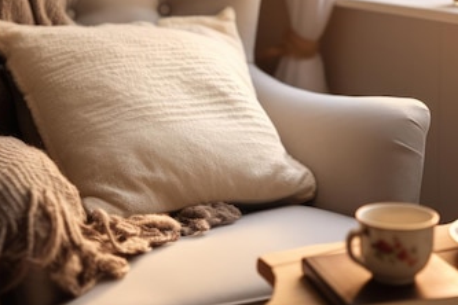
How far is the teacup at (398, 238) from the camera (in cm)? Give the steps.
Edges: (345, 243), (434, 243)
True size ≈ 9.8 cm
Apparent size = 434 − 345 = 89 px
Focal length ≈ 1160 px
Distance from the camera = focal length × true size ÷ apparent size = 1160 × 9.8 ÷ 89 = 127.7 cm
